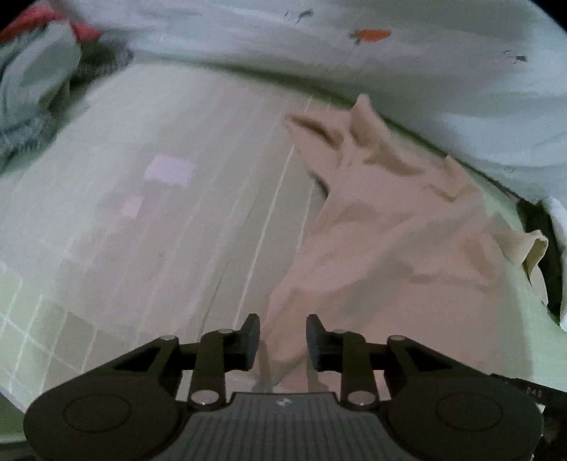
At what distance from the camera does the spot at (200, 273) appear in cm? Digits only.
22.1

Give the range difference of the spot at (382, 90) relative to the spot at (439, 266). Report lengths in cm. Digits only.
9.7

The spot at (109, 191) — depth in cm? Digits only.
22.8

Work out whether the spot at (348, 204) or the spot at (203, 94) is the more distant one.
spot at (203, 94)

From where this photo was taken, how far away is the spot at (235, 64) in cm? Digits only.
40.0

